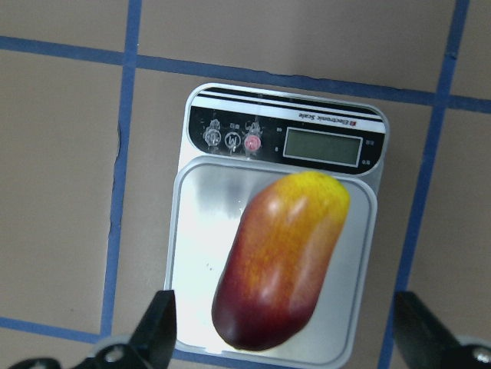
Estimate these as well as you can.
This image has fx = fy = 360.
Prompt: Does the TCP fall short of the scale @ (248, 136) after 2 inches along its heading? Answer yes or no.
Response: Yes

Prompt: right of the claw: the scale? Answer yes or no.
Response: No

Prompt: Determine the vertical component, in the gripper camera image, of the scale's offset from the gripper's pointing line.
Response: Up 2.0 inches

